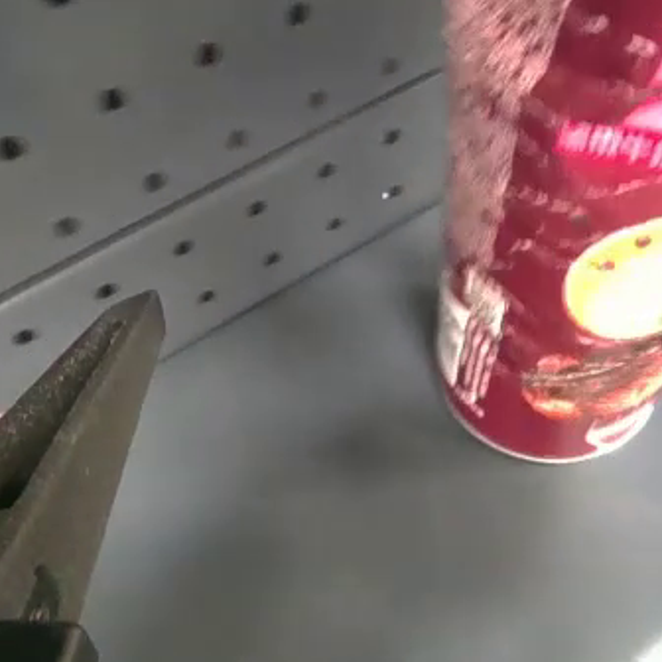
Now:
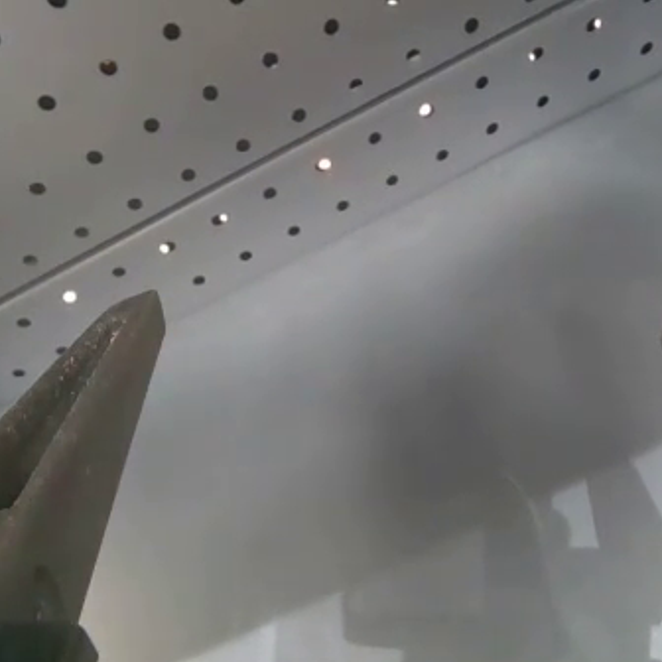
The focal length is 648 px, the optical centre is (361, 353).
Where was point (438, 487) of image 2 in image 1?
out of view
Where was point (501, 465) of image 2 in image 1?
out of view
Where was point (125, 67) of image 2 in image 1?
out of view
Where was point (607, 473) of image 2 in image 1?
out of view
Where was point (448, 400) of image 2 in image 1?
out of view
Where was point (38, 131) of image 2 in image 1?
out of view
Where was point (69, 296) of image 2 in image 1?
out of view
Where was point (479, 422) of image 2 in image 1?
out of view
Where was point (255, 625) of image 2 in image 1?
out of view
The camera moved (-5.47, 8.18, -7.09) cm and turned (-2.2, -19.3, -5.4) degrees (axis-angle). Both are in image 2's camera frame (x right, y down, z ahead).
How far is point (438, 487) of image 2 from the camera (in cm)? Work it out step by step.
In image 1: out of view, so can't triangulate
Depth by eye ≈ 22.5 cm
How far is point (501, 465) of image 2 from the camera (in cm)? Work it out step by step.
In image 1: out of view, so can't triangulate
Depth by eye ≈ 22.2 cm
